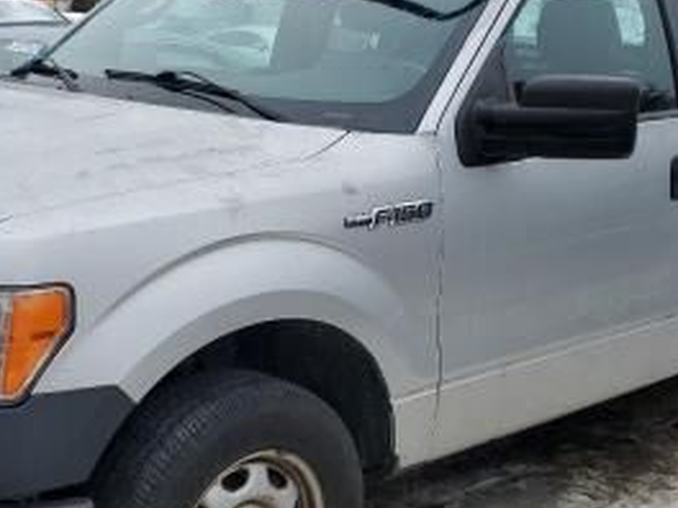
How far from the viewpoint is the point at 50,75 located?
3966 mm

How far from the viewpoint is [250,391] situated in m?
2.92

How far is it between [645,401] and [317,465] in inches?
118

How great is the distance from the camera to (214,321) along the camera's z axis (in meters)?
2.82

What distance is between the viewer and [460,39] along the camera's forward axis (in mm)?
3546

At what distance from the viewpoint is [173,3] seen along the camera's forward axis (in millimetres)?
4162

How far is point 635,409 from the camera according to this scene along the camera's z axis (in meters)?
5.62

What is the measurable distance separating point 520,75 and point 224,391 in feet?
4.41

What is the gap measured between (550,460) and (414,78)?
1989 millimetres

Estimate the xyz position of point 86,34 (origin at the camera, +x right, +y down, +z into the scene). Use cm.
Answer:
(-82, -72, 424)

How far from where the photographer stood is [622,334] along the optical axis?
4106 millimetres

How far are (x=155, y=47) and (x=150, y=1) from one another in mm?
384

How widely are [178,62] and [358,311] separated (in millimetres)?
1094

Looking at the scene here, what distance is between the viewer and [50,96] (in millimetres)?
3673

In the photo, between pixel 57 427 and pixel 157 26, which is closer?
pixel 57 427

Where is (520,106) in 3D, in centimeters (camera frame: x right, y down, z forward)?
(47, -38, 339)

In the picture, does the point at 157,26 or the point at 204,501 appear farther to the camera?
the point at 157,26

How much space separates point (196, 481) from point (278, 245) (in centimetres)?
56

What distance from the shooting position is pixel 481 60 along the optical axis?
11.6ft

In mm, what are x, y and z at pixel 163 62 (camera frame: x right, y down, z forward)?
(-518, -563, 3830)
